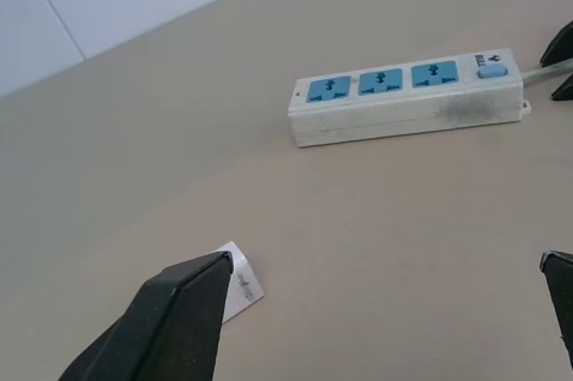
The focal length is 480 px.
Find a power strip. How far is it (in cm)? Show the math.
Pixel: (466, 90)
Edge pixels: (290, 111), (523, 83)
Size in pixels = √((523 - 290)² + (111 - 83)²) = 235 px
Real size ≈ 16.7 cm
Distance from the camera = focal length × real size / size in pixels = 480 × 16.7 / 235 = 34.1 cm
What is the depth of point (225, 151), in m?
0.38
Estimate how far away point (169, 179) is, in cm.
36.9
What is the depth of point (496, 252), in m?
0.26
